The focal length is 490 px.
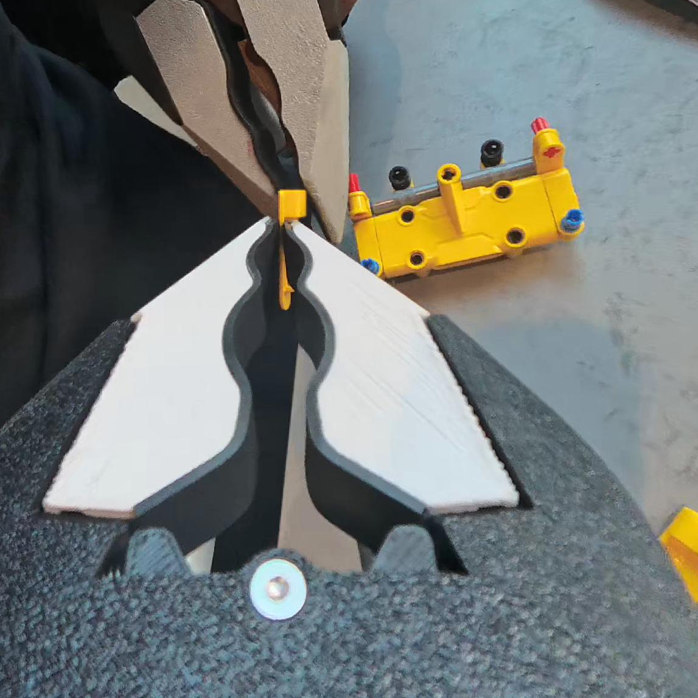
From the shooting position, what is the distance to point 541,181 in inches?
6.48

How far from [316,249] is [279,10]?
0.085 meters

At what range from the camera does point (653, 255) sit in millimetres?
167

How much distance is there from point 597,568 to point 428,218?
128mm

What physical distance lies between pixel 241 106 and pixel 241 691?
157 mm

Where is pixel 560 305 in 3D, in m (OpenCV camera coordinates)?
(0.068, -0.017, 0.172)

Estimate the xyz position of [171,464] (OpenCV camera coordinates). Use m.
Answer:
(-0.025, 0.015, 0.069)

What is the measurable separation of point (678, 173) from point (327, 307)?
14.2cm

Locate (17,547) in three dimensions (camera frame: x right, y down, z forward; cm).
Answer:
(-4.0, 2.3, 5.8)

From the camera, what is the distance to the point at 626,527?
0.234 ft

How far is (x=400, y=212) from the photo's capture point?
17.5 cm

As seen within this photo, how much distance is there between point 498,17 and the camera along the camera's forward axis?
21.0 centimetres

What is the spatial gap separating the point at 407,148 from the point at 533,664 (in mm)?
194

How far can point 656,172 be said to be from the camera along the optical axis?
0.568ft

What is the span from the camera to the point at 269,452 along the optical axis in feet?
0.656

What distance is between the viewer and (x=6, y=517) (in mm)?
61

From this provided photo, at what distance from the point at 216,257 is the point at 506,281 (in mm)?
109

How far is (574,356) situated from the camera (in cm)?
16.7
